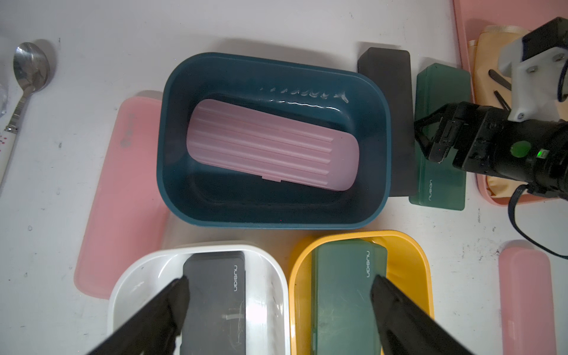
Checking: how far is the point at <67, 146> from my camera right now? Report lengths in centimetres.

23.9

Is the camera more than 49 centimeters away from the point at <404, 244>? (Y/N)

N

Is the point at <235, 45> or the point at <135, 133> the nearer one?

point at <135, 133>

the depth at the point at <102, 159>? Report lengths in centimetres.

24.5

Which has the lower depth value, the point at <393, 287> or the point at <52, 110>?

point at <393, 287>

